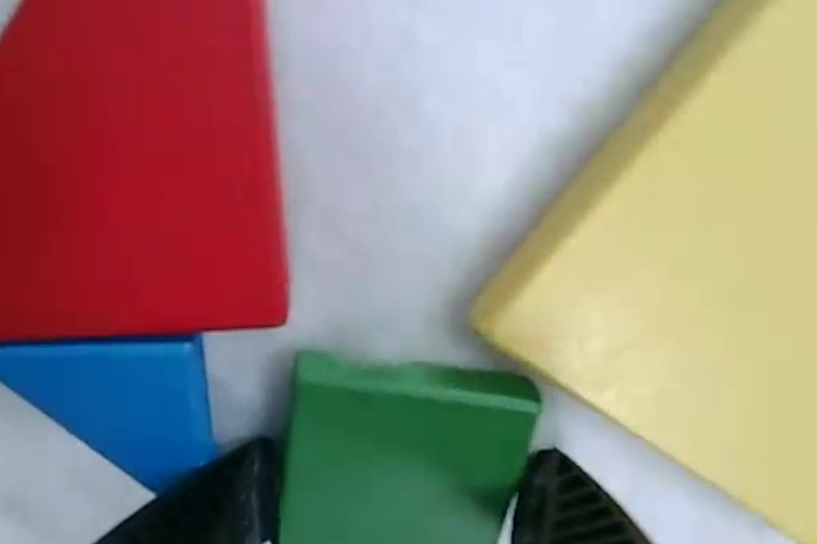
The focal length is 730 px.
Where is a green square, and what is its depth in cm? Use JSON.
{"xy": [399, 451], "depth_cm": 11.9}
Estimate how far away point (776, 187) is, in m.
0.100
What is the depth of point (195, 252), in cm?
10.3
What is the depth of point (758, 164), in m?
0.099
